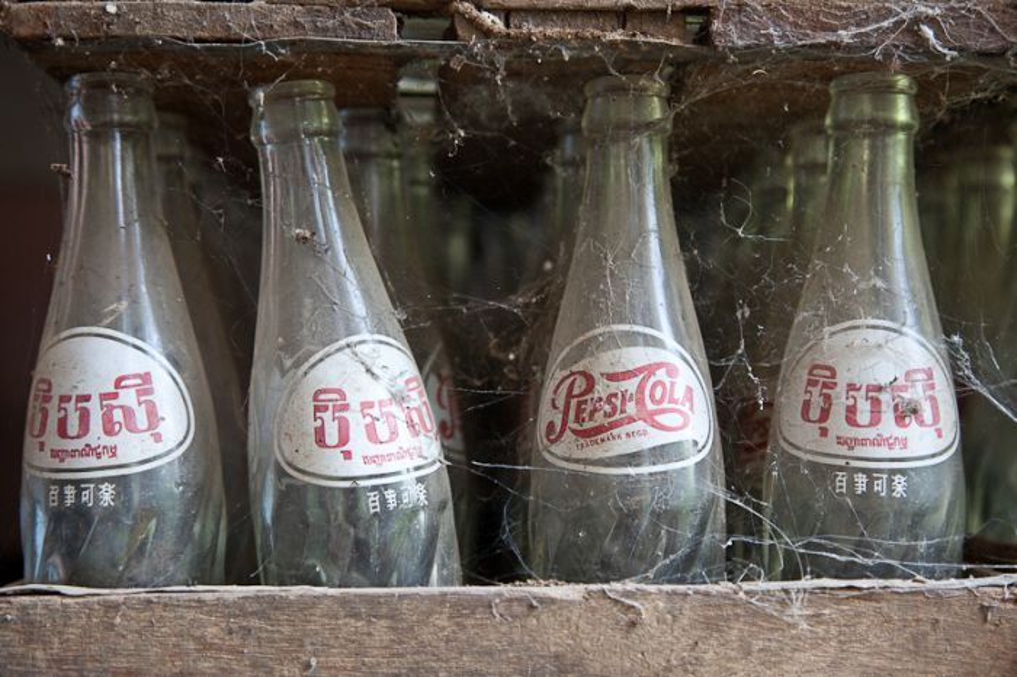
**Range to the white oval label near column 869, row 398 in centimetres?**
44.8

**Range to the red pepsi-cola logo in centimetres?**
44.6

**Range to the bottle mouth near column 292, row 112 in centimetres?**
46.2

**Range to the glass bottle near column 118, row 374 in centimetres?**
44.5

**Range to the spot at pixel column 455, row 224 in centimetres?**
59.1

